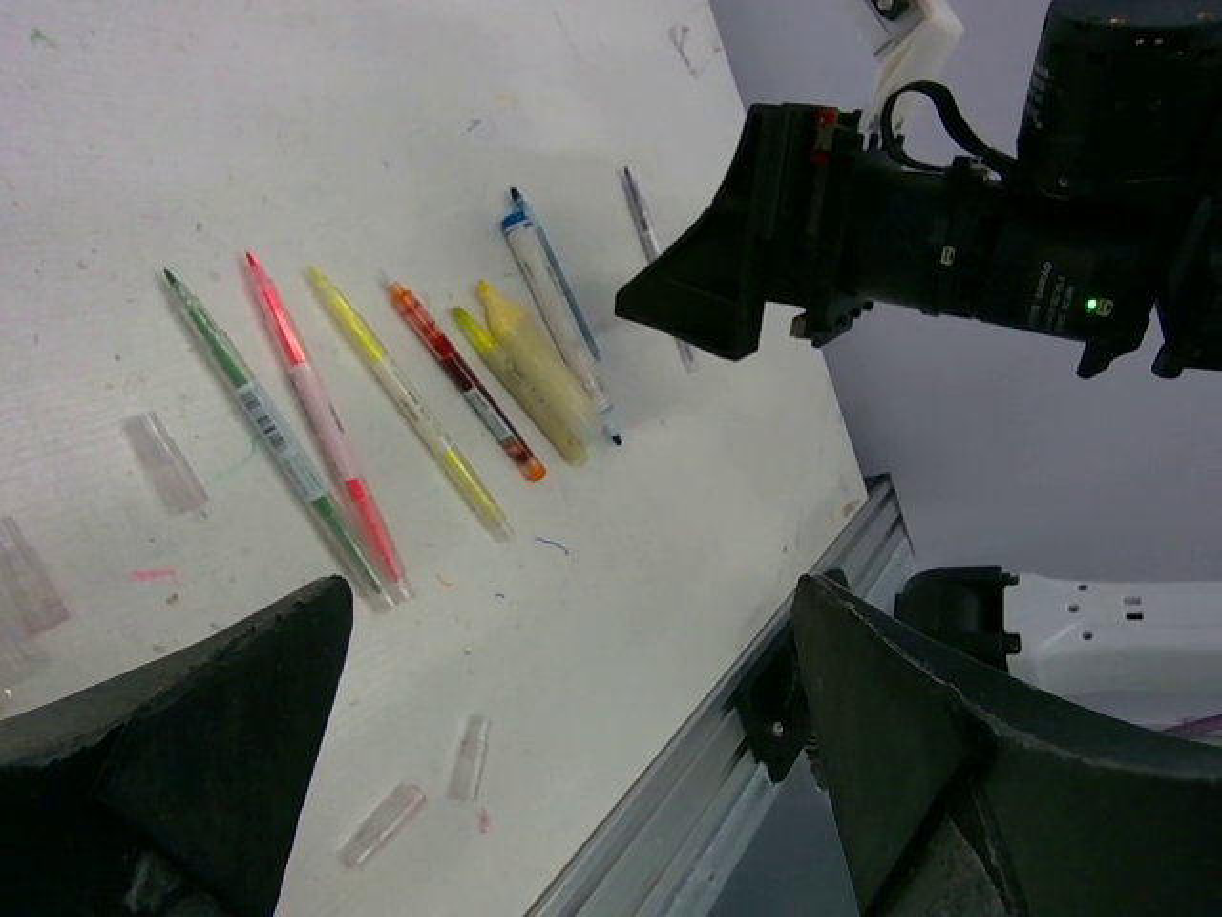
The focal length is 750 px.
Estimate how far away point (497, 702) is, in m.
0.333
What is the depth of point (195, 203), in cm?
26.9
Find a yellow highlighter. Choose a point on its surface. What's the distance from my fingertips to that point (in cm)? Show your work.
Where the fingertips would meet: pixel (581, 587), depth ≈ 14.8 cm
Yellow highlighter: pixel (358, 333), depth ≈ 30.7 cm
Forward = object depth − fingertip depth = 30.7 − 14.8 = 15.9 cm
Right of the fingertips ≈ -10.1 cm
Down from the fingertips ≈ -7.9 cm
Straight-line distance = √(forward² + right² + down²) = √(15.9² + (-10.1)² + (-7.9)²) = 20.4 cm
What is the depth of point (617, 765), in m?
0.386
